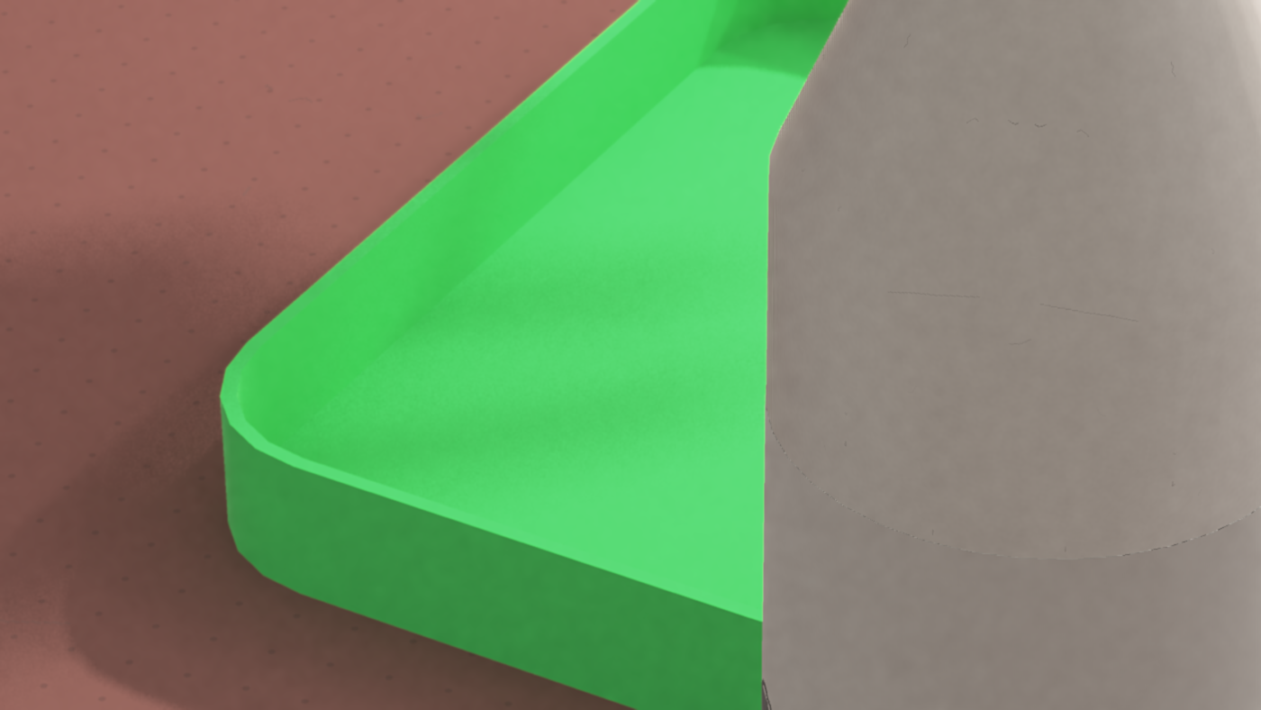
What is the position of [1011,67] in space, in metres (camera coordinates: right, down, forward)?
(0.048, -0.036, 0.614)

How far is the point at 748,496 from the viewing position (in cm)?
90.6

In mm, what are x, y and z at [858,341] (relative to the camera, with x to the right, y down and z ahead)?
(30, -2, 633)

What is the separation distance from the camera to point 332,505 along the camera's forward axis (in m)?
0.87

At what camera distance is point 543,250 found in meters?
0.98

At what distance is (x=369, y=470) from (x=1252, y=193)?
1.047 ft

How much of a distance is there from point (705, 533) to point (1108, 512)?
266 mm

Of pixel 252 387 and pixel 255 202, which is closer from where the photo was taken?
pixel 252 387

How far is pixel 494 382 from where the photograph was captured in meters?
0.94

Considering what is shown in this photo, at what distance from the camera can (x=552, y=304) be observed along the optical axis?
3.152 ft

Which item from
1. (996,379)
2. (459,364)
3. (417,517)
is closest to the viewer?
(996,379)

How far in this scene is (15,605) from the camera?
0.88 meters

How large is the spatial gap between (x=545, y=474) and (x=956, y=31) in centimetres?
30.8

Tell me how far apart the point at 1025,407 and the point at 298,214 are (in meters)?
0.39

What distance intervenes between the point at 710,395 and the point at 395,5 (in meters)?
0.17

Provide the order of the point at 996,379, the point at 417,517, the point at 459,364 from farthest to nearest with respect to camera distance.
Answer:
the point at 459,364 → the point at 417,517 → the point at 996,379

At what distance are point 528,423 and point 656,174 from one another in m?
0.09

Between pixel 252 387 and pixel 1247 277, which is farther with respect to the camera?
pixel 252 387

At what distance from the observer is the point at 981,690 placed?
0.65 meters

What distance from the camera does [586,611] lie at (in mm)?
851

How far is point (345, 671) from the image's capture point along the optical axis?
0.87 metres

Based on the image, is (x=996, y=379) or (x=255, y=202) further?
(x=255, y=202)

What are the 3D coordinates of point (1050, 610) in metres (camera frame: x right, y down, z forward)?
(0.056, 0.034, 0.643)
